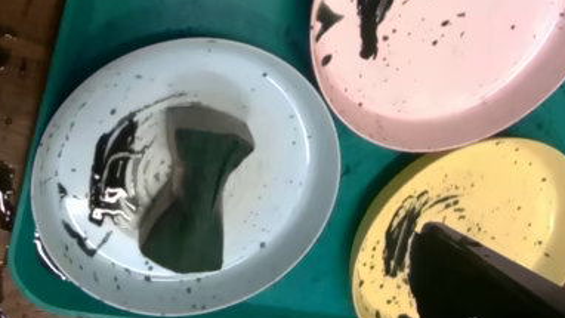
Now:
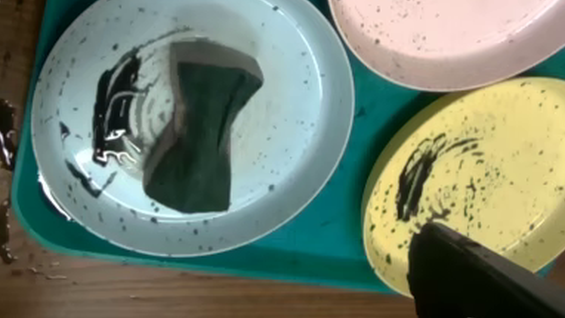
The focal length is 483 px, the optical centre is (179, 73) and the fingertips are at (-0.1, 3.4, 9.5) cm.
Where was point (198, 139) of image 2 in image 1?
[194, 201]
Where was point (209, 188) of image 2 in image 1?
[203, 248]
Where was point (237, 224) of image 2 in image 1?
[230, 281]
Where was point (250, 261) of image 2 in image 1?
out of view
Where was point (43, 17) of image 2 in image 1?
[46, 83]
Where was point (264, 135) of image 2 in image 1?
[254, 194]
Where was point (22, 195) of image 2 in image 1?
[19, 255]
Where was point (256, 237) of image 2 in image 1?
[249, 295]
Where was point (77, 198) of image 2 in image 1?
[73, 258]
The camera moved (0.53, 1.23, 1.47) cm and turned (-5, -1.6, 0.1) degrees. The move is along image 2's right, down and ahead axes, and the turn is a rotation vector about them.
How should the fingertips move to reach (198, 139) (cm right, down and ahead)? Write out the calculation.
Match in image 1: (194, 201)
Lens distortion: small
With the camera's turn undone = (194, 201) rotated by (5, 1.6, -0.1) degrees = (207, 157)
Parallax in y = 157 - 139 = 18 px
Pixels from centre = 157 - 73 = 84 px
Depth = (focal length * move down - pixels from centre * move ahead) / parallax = (483 * 1.23 - 84 * 1.47) / 18 = (594.09 - 123.48) / 18 = 470.61 / 18 = 26.1 cm
Right of the camera = (x - centre x) * depth / focal length = (198 - 179) * 26.1 / 483 = 1.0 cm
Down from the camera = (y - centre y) * depth / focal length = (139 - 73) * 26.1 / 483 = 3.6 cm
Offset = (right, down, depth) - fingertips = (1.0, 3.6, 26.1) - (-0.1, 3.4, 9.5) = (1.1, 0.2, 16.6) cm
Between the fingers? no
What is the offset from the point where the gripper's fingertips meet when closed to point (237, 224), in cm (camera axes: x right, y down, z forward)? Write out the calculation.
Match in image 1: (230, 281)
Lens distortion: small, but there's too little parallax to triangulate reliably
Depth ≈ 32.2 cm
Right of the camera = (x - centre x) * depth / focal length = (237 - 179) * 32.2 / 483 = 3.9 cm
Down from the camera = (y - centre y) * depth / focal length = (224 - 73) * 32.2 / 483 = 10.1 cm
Offset = (right, down, depth) - fingertips = (3.9, 10.1, 32.2) - (-0.1, 3.4, 9.5) = (4.0, 6.7, 22.7) cm
Between the fingers? no
